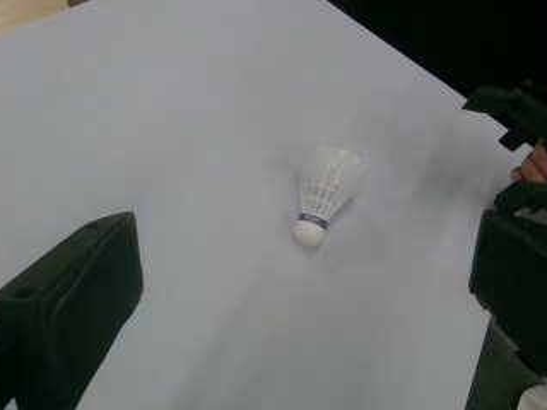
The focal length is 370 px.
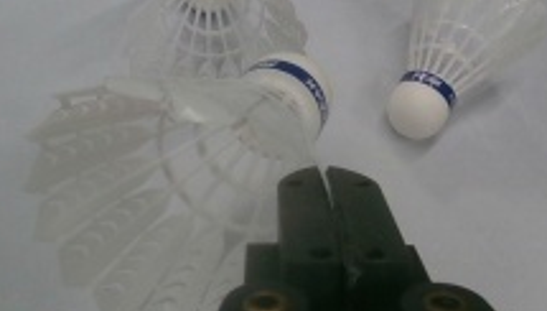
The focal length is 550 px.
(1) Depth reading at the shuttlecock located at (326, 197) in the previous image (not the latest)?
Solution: Approximately 30.1 cm.
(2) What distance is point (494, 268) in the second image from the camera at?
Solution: Looks like 22.4 cm.
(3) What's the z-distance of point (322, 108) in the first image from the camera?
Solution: Depth: 40.1 cm.
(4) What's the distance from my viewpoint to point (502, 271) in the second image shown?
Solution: 22.5 cm.
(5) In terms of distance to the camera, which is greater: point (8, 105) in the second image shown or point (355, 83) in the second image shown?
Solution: Probably point (355, 83) in the second image shown.
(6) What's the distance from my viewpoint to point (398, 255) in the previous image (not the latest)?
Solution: The depth is 33.9 cm.
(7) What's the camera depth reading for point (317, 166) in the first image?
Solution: It's roughly 30.4 cm from the lens.
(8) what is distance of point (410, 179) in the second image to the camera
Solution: About 23.4 cm from the camera.
